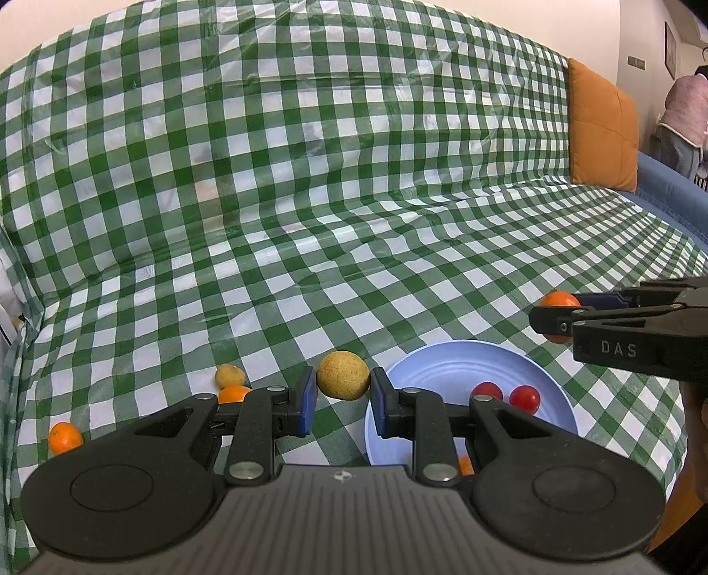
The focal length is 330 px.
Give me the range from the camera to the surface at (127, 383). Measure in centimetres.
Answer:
29.0 cm
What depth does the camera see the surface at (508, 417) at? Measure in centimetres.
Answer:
8.2 cm
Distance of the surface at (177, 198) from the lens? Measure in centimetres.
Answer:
43.8 cm
